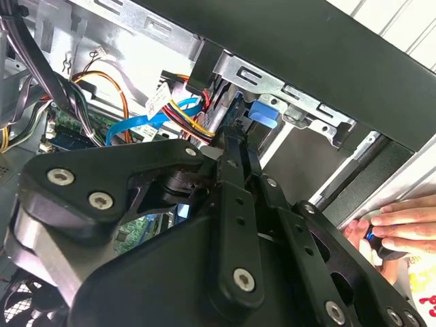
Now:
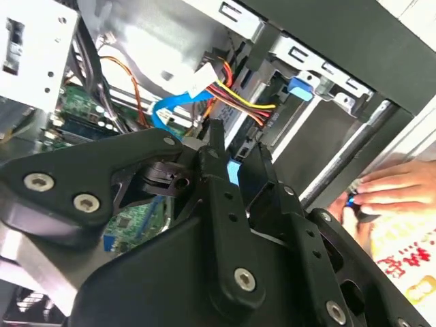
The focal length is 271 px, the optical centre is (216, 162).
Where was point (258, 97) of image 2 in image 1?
[220, 121]
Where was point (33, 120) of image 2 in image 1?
[31, 131]
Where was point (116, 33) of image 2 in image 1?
[108, 48]
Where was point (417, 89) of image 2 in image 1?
[414, 119]
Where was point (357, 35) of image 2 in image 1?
[321, 53]
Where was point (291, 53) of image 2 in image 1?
[240, 74]
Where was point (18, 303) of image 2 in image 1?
[4, 310]
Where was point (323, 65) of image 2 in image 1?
[284, 88]
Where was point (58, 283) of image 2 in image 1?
on the gripper
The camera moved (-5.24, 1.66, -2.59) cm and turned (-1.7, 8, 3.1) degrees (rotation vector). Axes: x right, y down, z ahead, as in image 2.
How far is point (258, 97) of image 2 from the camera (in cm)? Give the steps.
Same point in image 1: (220, 121)
Lens distortion: small
Corrected for the turn = (220, 121) rotated by (1.7, -8, -3.1) degrees = (179, 113)
Shift in x = 179 - 258 = -79 px
Pixels from centre = 179 - 216 = -37 px
Depth = (focal length * move right - pixels from centre * move ahead) / shift = (271 * (-5.24) - (-37) * (-2.59)) / (-79) = (-1420.04 - 95.83) / (-79) = -1515.87 / (-79) = 19.2 cm
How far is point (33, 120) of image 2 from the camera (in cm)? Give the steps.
Same point in image 1: (31, 131)
Lens distortion: small
Corrected for the turn = (31, 131) rotated by (1.7, -8, -3.1) degrees = (-33, 131)
Shift in x = -33 - 33 = -66 px
Pixels from centre = -33 - 216 = -249 px
Depth = (focal length * move right - pixels from centre * move ahead) / shift = (271 * (-5.24) - (-249) * (-2.59)) / (-66) = (-1420.04 - 644.91) / (-66) = -2064.95 / (-66) = 31.3 cm
